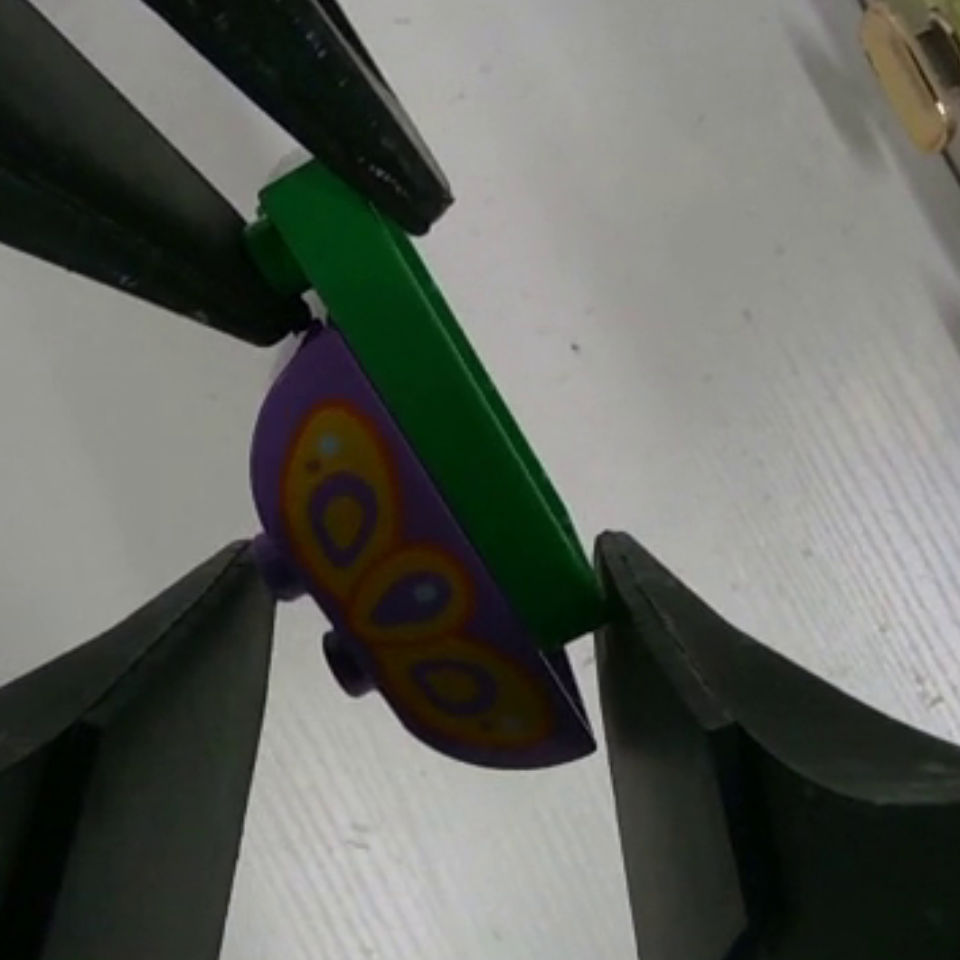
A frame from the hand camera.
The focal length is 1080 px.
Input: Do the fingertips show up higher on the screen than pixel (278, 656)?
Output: Yes
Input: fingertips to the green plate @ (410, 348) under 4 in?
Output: Yes
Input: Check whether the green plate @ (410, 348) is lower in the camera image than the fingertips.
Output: No
